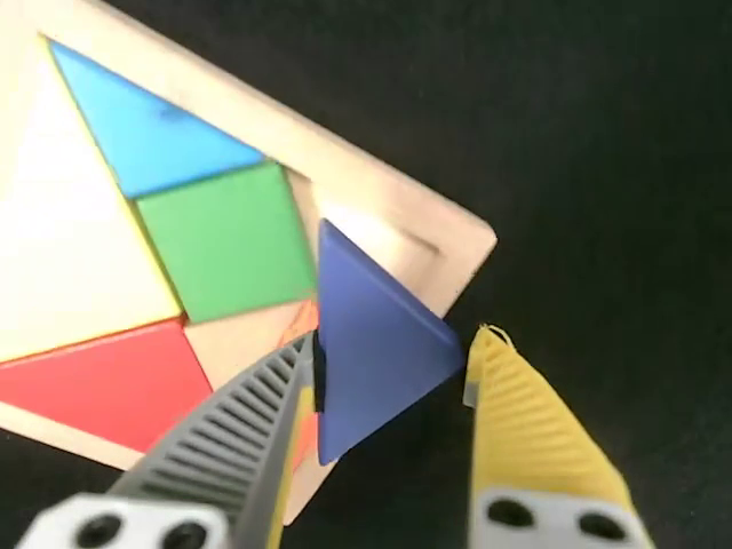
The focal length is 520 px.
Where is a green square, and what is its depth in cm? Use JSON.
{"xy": [223, 239], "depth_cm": 12.8}
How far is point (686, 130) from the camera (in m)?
0.12
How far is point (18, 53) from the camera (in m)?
0.11
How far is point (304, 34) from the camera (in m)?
0.11
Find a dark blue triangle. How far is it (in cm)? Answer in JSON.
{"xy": [372, 336], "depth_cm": 12.6}
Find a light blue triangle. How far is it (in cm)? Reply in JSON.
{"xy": [143, 127], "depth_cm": 11.6}
